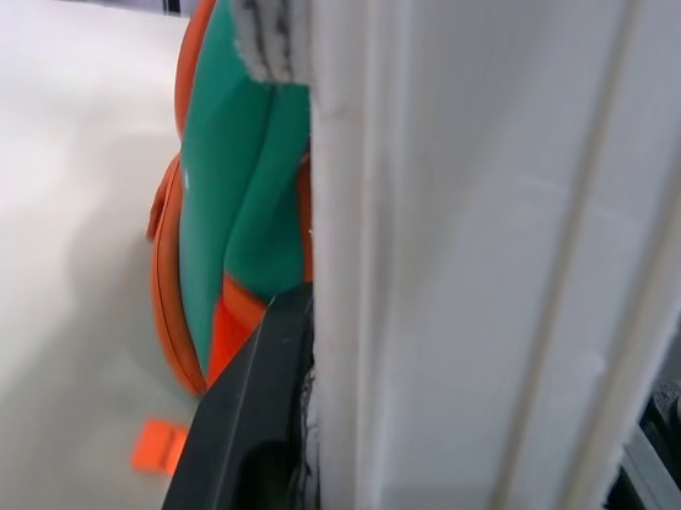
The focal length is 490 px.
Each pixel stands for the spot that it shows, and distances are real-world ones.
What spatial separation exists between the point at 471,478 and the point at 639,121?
4.7cm

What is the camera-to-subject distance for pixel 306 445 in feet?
0.200

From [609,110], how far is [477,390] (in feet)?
0.116

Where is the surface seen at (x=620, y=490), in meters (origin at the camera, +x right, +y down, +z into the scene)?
(0.036, 0.031, 0.060)

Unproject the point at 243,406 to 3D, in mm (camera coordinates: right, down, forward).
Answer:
(-13, 20, 63)

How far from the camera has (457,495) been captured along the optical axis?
5.9 centimetres

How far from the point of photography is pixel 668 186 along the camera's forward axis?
55 mm

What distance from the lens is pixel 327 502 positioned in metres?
0.061

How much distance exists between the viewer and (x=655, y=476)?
2.40 inches

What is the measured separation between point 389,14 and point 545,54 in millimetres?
17

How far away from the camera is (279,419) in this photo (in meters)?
0.061

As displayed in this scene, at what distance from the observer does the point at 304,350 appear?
0.227ft

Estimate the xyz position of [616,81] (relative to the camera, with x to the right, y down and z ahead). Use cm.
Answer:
(3.0, -1.9, 5.2)

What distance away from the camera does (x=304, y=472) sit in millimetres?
61

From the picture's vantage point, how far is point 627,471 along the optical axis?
60 millimetres

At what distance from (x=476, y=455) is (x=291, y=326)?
3.1 centimetres

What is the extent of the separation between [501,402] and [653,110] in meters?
0.038
